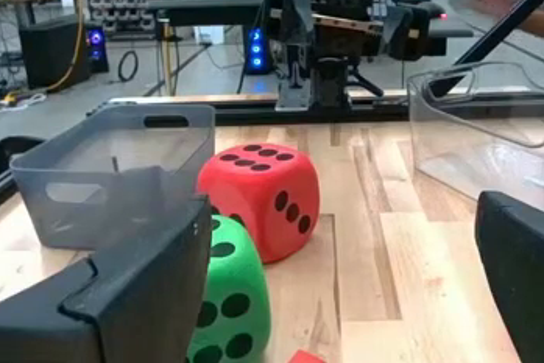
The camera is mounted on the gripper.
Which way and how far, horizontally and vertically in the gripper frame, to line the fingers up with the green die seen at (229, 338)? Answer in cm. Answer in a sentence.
To center the green die seen at (229, 338) on the tool axis, the gripper moves 5.3 centimetres left and 16.2 centimetres down.
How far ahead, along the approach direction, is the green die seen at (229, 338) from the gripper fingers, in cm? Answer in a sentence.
Ignoring sideways offset, the green die seen at (229, 338) is ahead of the fingertips along the tool axis by 13.7 centimetres.
